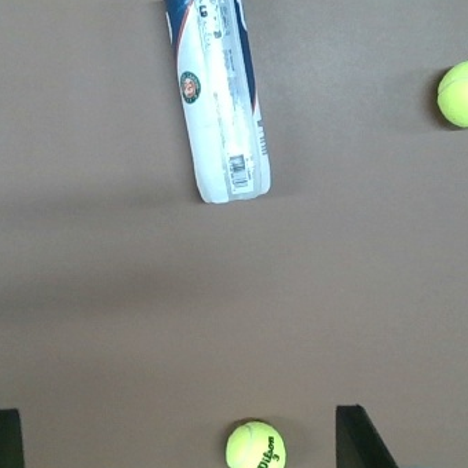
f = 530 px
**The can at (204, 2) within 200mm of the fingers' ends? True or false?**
false

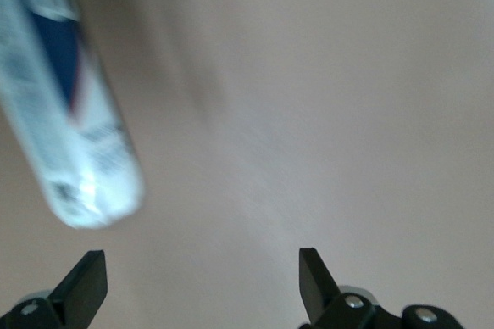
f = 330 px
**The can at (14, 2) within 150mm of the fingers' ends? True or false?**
false

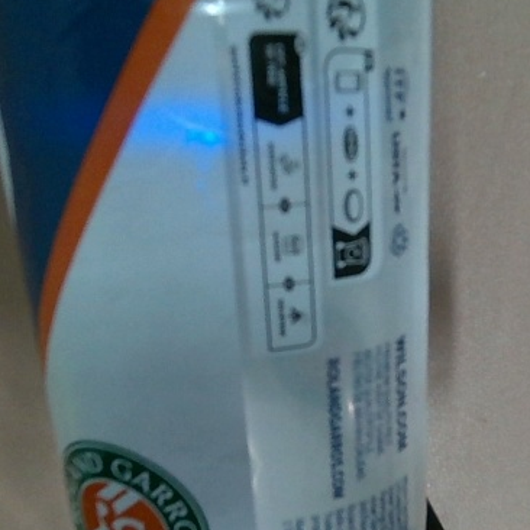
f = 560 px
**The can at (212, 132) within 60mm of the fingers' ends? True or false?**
false

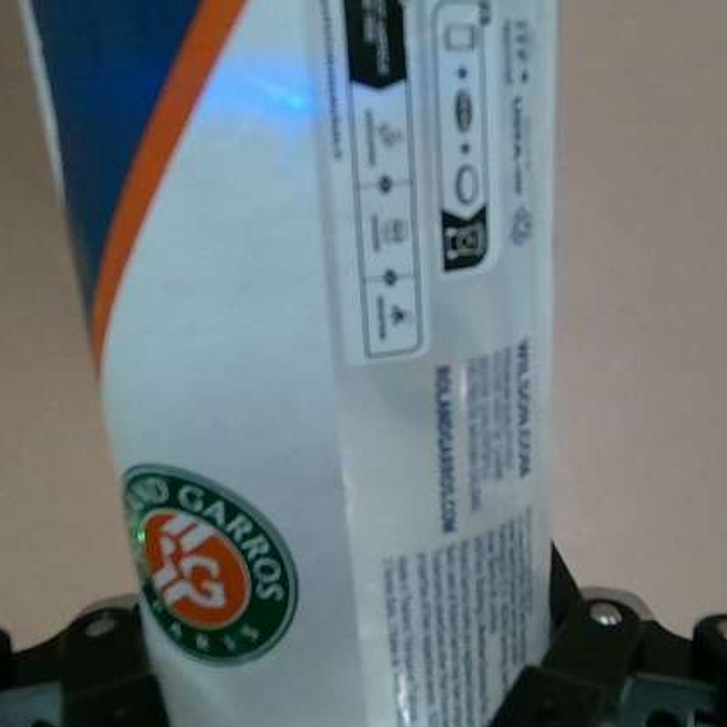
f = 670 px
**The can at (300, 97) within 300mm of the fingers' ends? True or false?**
true

